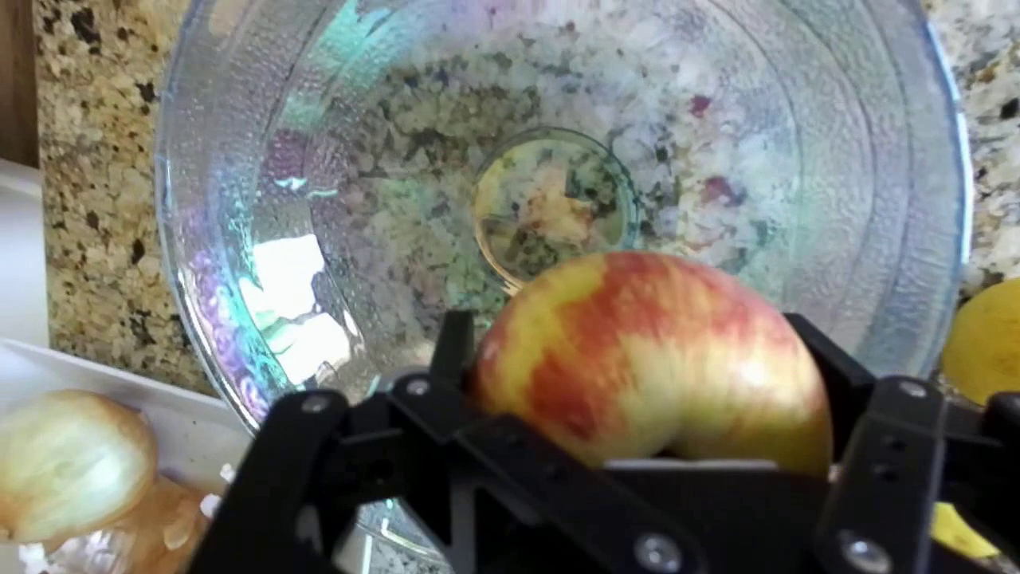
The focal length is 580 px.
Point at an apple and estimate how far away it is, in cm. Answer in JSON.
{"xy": [642, 359], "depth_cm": 11.2}
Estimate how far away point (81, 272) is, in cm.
39.4
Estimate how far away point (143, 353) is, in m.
0.402
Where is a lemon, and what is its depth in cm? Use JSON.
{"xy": [982, 345], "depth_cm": 24.2}
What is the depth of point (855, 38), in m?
0.189
